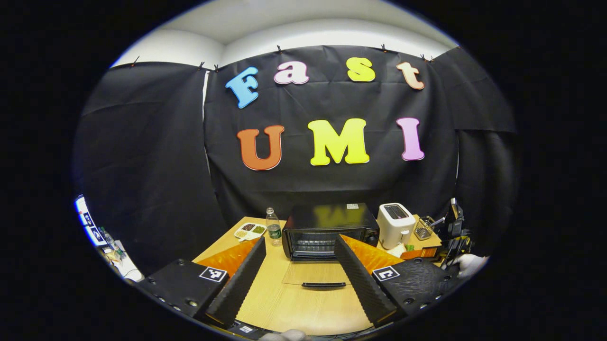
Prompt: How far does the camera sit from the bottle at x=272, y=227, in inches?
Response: About 23.4 in from the camera.

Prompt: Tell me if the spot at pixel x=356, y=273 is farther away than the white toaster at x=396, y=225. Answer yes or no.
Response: No

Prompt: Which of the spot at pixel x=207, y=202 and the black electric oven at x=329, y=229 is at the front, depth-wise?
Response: The black electric oven at x=329, y=229 is nearer.

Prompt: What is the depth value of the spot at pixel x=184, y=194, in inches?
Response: Its depth is about 27.8 in.

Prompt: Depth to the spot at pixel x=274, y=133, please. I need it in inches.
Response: Maybe 33.7 in.

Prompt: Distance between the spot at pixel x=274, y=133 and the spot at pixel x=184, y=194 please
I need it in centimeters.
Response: roughly 70.3 cm

